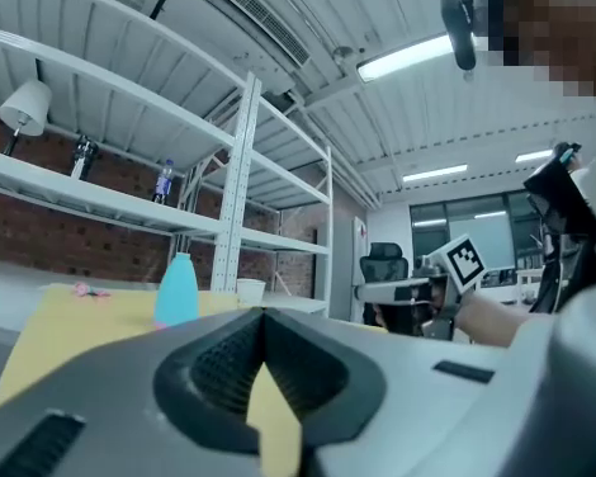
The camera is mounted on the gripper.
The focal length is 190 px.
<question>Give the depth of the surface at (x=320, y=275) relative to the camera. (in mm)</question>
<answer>Approximately 2524 millimetres.</answer>
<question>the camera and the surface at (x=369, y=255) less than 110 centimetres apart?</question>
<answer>No</answer>
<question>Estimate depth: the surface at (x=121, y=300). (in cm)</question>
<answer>Roughly 34.5 centimetres.</answer>
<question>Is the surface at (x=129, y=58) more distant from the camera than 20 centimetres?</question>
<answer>Yes</answer>
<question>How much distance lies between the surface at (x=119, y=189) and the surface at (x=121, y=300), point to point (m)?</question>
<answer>It comes to 0.918 metres.</answer>
